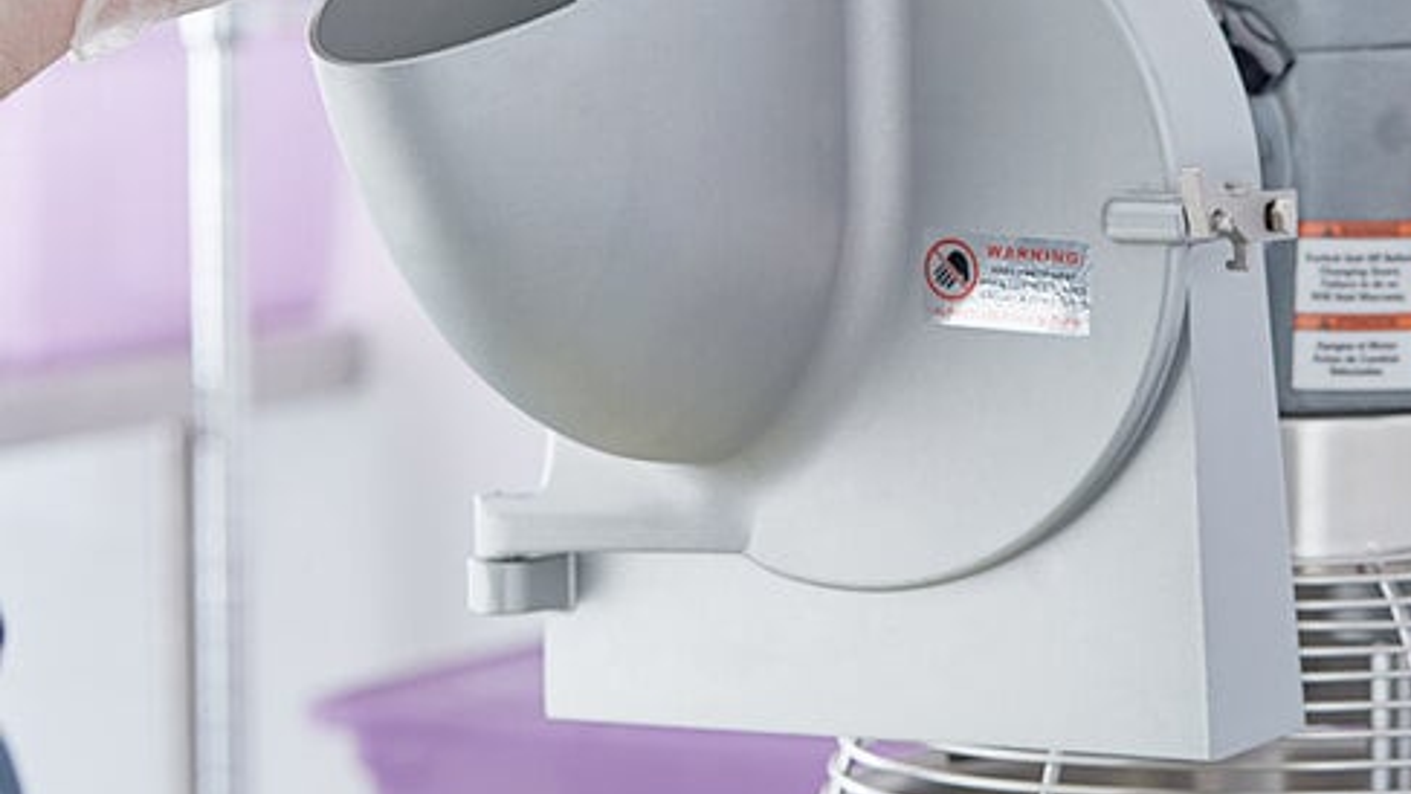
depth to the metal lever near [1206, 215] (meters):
1.82
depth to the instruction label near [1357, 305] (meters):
2.00
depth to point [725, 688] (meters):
1.94
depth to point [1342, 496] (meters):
2.01
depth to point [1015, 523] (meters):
1.86
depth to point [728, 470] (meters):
1.91
